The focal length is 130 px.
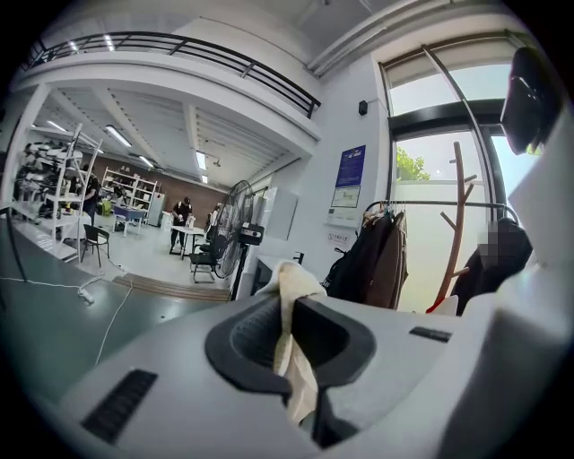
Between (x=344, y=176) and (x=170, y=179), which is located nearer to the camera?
(x=344, y=176)

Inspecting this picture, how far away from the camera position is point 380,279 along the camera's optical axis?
58.1 cm

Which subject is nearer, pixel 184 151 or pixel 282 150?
pixel 282 150

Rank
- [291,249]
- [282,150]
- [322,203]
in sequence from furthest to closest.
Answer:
[282,150] > [291,249] > [322,203]

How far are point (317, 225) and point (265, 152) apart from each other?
6.898ft

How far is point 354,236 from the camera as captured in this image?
1.081 metres

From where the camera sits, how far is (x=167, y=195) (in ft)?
14.296

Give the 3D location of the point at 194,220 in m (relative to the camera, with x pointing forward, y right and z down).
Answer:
(3.274, -2.386, -0.198)

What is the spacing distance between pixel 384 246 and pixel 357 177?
2.615 ft

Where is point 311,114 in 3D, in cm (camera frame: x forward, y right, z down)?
(208.3, 53.6, -212.5)

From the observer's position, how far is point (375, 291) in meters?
0.575

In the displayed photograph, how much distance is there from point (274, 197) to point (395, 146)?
1.624m

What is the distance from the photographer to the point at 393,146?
1.104m

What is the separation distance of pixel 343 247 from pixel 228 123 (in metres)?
2.546

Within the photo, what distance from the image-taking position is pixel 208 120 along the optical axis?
1.818 meters

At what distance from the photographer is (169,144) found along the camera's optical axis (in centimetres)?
267.7

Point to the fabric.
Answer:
(293, 359)

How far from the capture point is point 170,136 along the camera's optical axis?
90.88 inches
